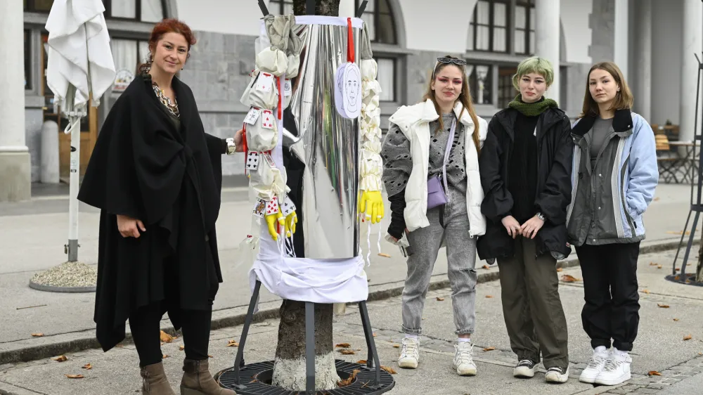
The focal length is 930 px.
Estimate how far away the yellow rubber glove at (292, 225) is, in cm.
466.8
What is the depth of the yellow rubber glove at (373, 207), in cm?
487.5
